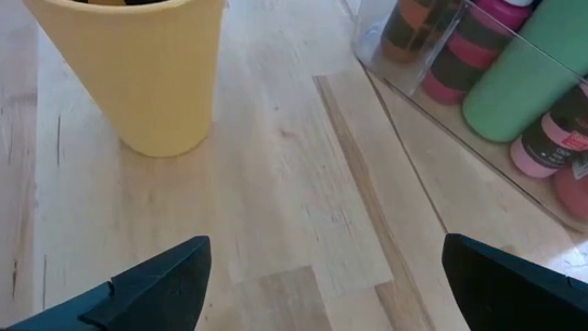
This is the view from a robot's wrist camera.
Does the yellow cup need moving right or left to be centred horizontally in the frame?
1: left
2: right

2

vertically in the picture, does the bottle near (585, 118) go down or up to reach the yellow cup?
1: up
2: down

1

Where the yellow cup is the reference, is the bottle right or left of it in the photo?
1: right
2: left

1

To be at the bottle, must the yellow cup go farther from the camera or closer to it?
1: closer
2: farther

2

